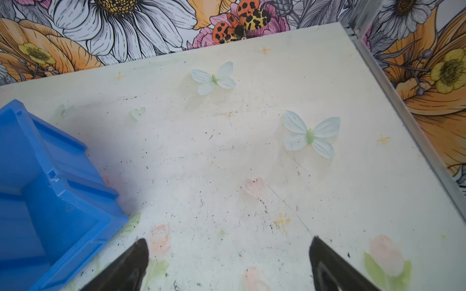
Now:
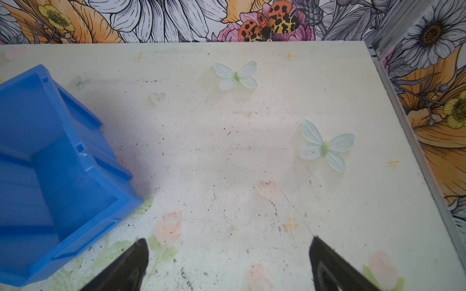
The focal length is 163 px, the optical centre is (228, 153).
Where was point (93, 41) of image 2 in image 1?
[75, 70]
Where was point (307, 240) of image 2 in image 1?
[301, 235]
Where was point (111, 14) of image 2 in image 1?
[86, 40]
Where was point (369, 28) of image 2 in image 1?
[343, 8]
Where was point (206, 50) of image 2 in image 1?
[182, 59]
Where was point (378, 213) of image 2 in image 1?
[373, 195]
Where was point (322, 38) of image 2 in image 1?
[297, 27]
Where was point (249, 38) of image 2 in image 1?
[224, 40]
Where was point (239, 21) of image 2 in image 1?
[211, 25]
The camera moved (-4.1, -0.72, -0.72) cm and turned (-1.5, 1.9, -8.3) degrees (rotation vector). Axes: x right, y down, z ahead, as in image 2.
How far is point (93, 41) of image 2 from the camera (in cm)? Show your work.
Match in image 1: (75, 70)
Lens distortion: small, but non-square pixels can throw off triangulation
Depth: about 46.0 cm
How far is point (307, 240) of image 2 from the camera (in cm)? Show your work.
Match in image 1: (301, 235)
Lens distortion: small, but non-square pixels can throw off triangulation
Depth: about 26.1 cm
